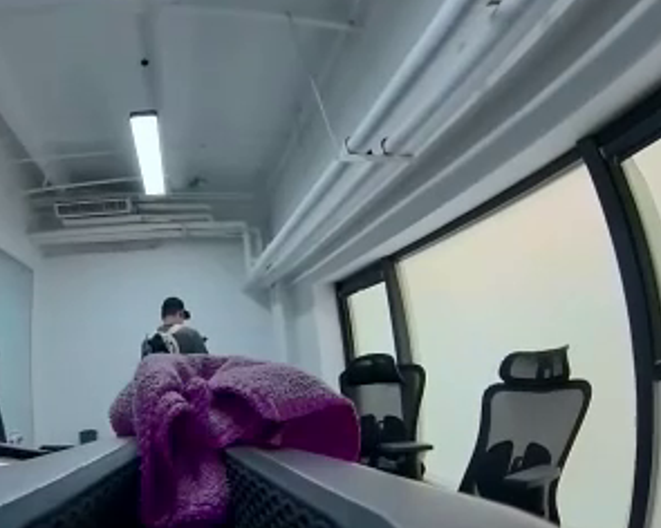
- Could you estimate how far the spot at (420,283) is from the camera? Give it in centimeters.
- About 258 cm.
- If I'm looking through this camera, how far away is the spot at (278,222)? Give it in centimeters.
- About 392 cm.
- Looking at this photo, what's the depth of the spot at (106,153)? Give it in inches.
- About 111 in.
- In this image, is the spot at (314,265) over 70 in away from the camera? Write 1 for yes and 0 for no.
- 1
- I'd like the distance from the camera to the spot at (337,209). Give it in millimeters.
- About 2280 mm.
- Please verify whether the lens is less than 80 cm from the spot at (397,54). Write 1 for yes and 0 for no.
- 0
